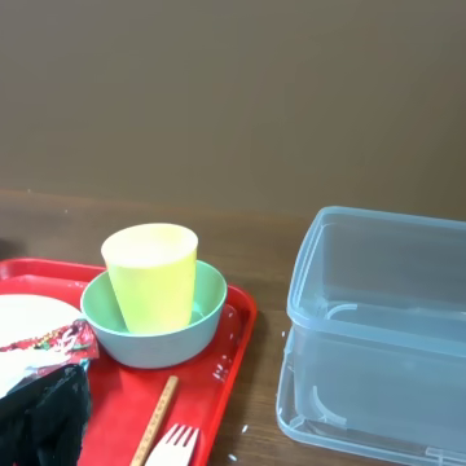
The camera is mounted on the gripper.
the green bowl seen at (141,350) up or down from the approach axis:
down
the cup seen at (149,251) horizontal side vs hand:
left
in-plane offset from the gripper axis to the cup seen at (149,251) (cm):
left 11.6 / down 8.4
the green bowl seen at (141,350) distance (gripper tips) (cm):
25.6
